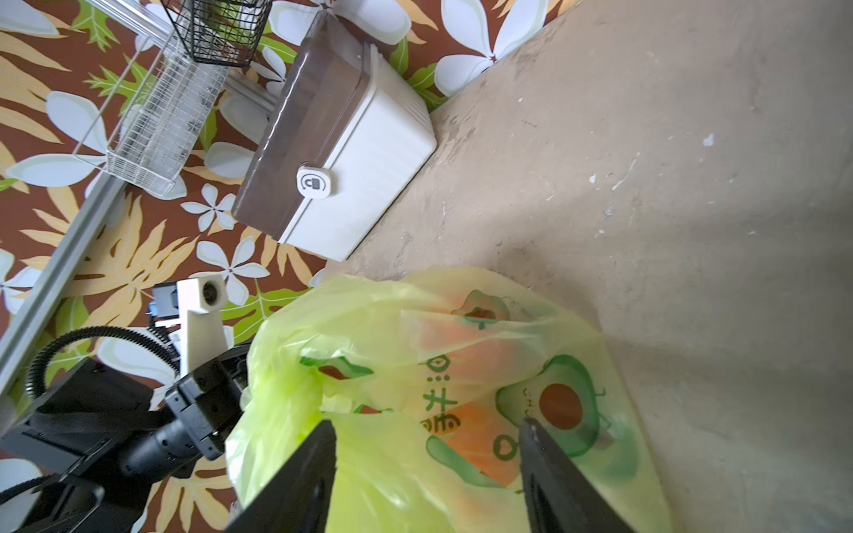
Prompt: How far forward, along the gripper's axis, is the brown lid located at (327, 80) from the tips of the jaws?
Response: 0.378 meters

Prompt: how far ahead along the gripper direction is the white storage box located at (348, 143)
Response: 0.403 meters

Prompt: Please report the up or down distance, in the wrist camera image, between the gripper's pointing line and the white storage box located at (348, 143).
Response: 0.042 meters up

Prompt: To line the tool tip up with the brown lid located at (327, 80), do you move up or down in the image?
Response: up

Prompt: The white storage box located at (348, 143) right of the gripper?
Response: no

Prompt: Checking alignment with the brown lid located at (327, 80): does the arm go left or right?
Response: left

